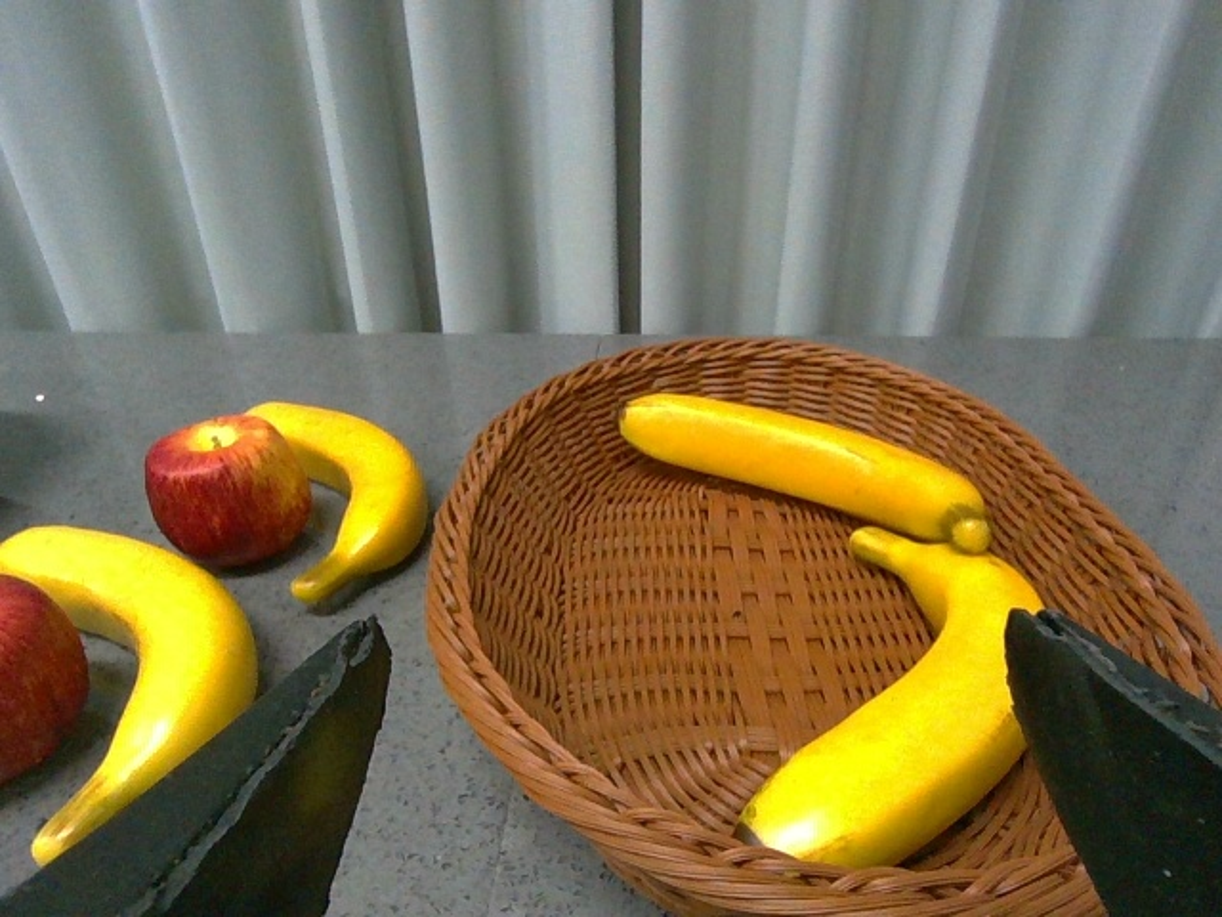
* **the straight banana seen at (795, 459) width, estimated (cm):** 3.9
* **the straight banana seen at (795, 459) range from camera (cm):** 37.3
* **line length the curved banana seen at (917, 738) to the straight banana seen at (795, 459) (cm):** 17.6
